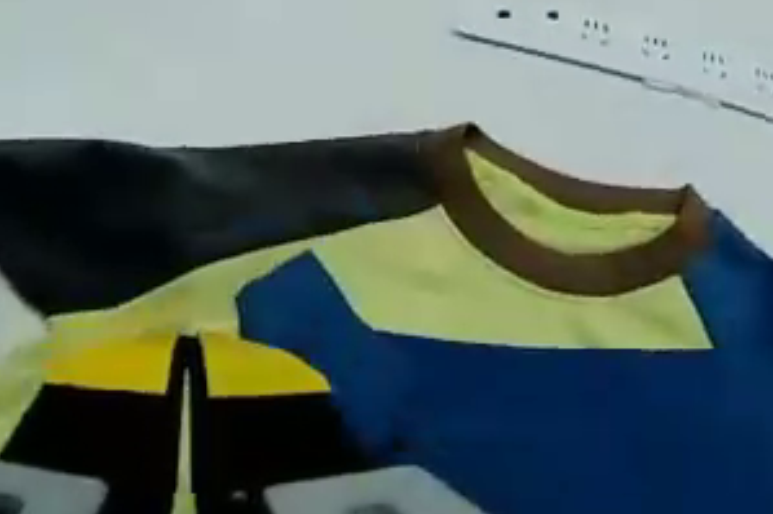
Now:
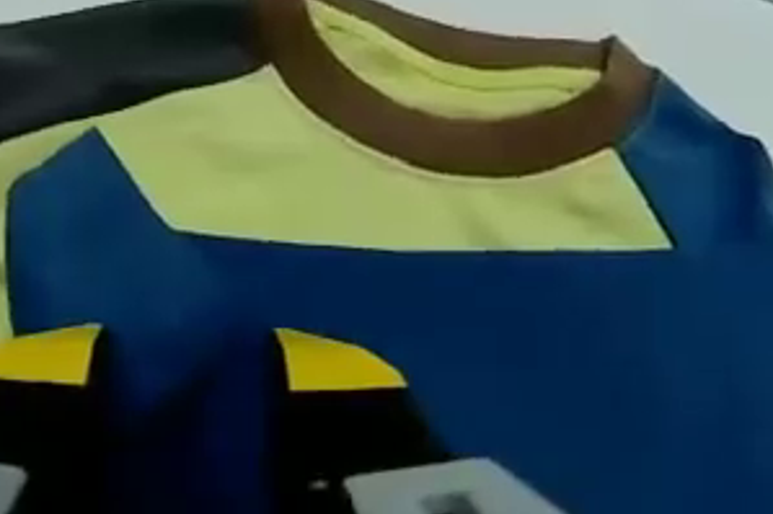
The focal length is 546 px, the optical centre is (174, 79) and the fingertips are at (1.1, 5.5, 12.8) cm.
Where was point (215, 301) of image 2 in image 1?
[399, 383]
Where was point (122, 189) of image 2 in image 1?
[332, 298]
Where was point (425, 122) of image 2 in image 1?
[551, 254]
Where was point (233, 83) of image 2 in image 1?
[413, 218]
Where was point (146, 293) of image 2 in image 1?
[350, 375]
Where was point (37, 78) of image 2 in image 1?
[254, 203]
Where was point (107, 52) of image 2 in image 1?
[311, 185]
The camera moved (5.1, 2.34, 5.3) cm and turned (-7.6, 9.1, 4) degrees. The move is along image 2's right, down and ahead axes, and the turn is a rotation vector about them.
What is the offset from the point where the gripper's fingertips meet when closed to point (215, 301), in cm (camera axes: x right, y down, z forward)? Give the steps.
Match in image 1: (399, 383)
Lens distortion: too large to triangulate
Depth by eye: about 13.1 cm
Right of the camera: about 1.1 cm
Down from the camera: about 5.7 cm
From the fingertips = (right, down, depth) - fingertips = (1.1, 5.7, 13.1) - (1.1, 5.5, 12.8) = (0.0, 0.2, 0.3) cm
If I closed now, would that point be between the fingertips? yes
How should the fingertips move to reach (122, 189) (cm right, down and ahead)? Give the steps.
Match in image 1: (332, 298)
Lens distortion: too large to triangulate
Depth by eye: about 16.2 cm
Right of the camera = (x - centre x) * depth / focal length = (122 - 174) * 16.2 / 546 = -1.5 cm
Down from the camera = (y - centre y) * depth / focal length = (189 - 79) * 16.2 / 546 = 3.3 cm
From the fingertips = (right, down, depth) - fingertips = (-1.5, 3.3, 16.2) - (1.1, 5.5, 12.8) = (-2.6, -2.2, 3.4) cm
If I closed now, would that point be between the fingertips? no
